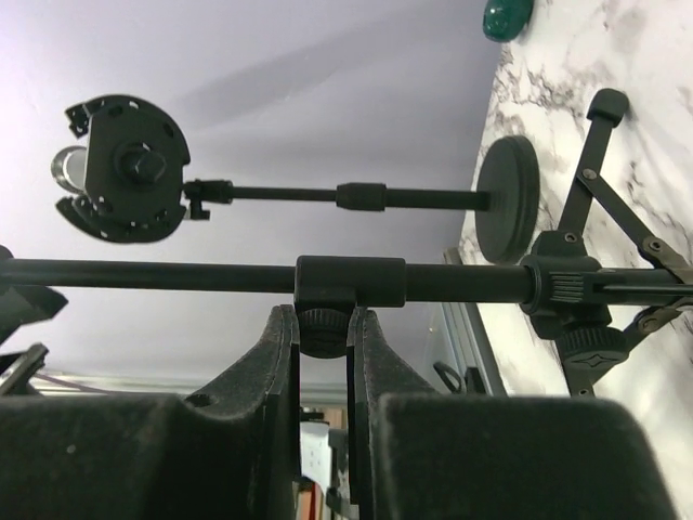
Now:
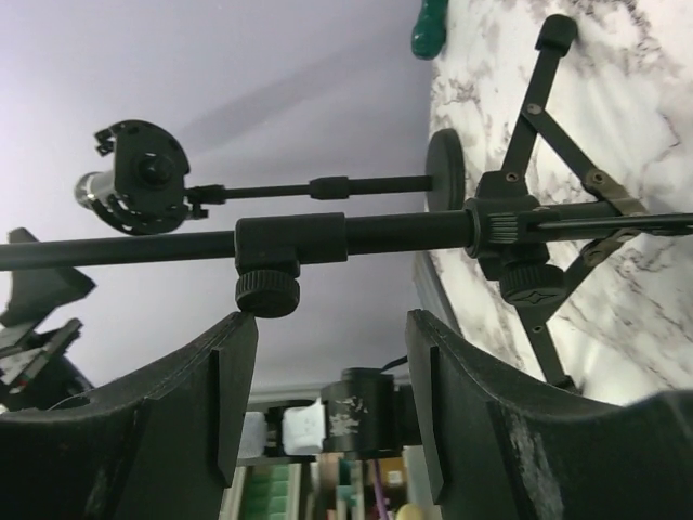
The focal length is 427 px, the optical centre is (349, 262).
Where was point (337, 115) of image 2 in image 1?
[373, 96]
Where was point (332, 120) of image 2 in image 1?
[367, 102]
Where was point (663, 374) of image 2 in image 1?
out of view
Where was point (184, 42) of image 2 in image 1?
out of view
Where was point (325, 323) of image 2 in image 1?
hidden
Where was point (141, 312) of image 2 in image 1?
[132, 296]
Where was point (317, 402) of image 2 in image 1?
[323, 437]
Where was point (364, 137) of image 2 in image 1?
[403, 125]
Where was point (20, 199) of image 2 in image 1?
out of view
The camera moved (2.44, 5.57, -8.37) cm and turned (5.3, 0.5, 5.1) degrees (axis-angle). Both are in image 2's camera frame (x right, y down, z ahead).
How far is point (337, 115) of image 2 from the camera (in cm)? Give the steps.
In image 1: (373, 96)
Lens distortion: small
Corrected for the turn = (373, 96) rotated by (-5.3, -0.5, -5.1) degrees = (356, 139)
Parallax in y = 139 − 115 = 24 px
Pixels from centre = 139 − 262 = -123 px
Depth = (focal length × move down − pixels from centre × move ahead) ÷ parallax = (427 × 5.57 − (-123) × (-8.37)) ÷ 24 = (2378.39 − 1029.51) ÷ 24 = 1348.88 ÷ 24 = 56.2 cm
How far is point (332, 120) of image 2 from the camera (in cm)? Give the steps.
In image 1: (367, 102)
Lens distortion: small
Corrected for the turn = (367, 102) rotated by (-5.3, -0.5, -5.1) degrees = (351, 145)
Parallax in y = 145 − 120 = 25 px
Pixels from centre = 145 − 262 = -117 px
Depth = (focal length × move down − pixels from centre × move ahead) ÷ parallax = (427 × 5.57 − (-117) × (-8.37)) ÷ 25 = (2378.39 − 979.29) ÷ 25 = 1399.1 ÷ 25 = 56.0 cm
